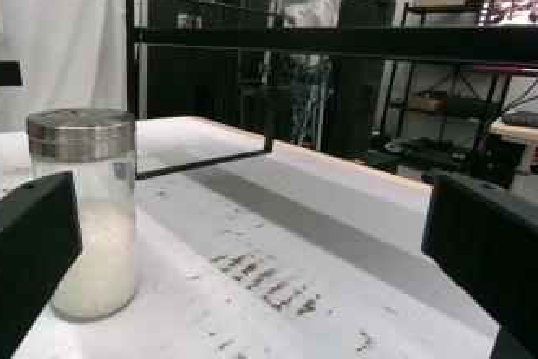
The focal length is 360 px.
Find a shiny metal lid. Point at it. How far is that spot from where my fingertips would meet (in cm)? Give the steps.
Where the fingertips would meet: at (246, 183), depth ≈ 11.2 cm
Shiny metal lid: at (75, 134), depth ≈ 14.6 cm
Forward = object depth - fingertip depth = 14.6 - 11.2 = 3.4 cm
Right of the fingertips ≈ -6.8 cm
Down from the fingertips ≈ -1.8 cm
Total distance = √(forward² + right² + down²) = √(3.4² + (-6.8)² + (-1.8)²) = 7.8 cm
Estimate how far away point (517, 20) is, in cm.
124.2
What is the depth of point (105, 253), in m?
0.169
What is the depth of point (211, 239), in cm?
26.4
